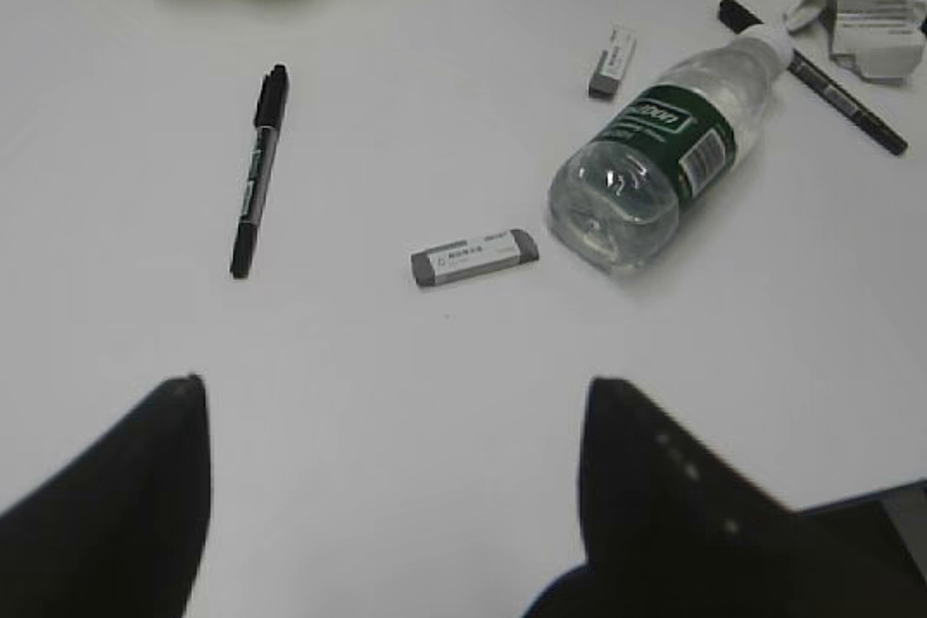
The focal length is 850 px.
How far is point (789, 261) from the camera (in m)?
0.43
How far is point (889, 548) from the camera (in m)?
0.35
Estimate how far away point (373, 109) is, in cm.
48.2
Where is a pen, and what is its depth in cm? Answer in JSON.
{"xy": [258, 170], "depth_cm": 44.1}
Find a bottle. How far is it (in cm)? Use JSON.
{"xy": [660, 145], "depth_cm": 38.1}
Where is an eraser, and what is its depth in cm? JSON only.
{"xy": [473, 258], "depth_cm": 41.2}
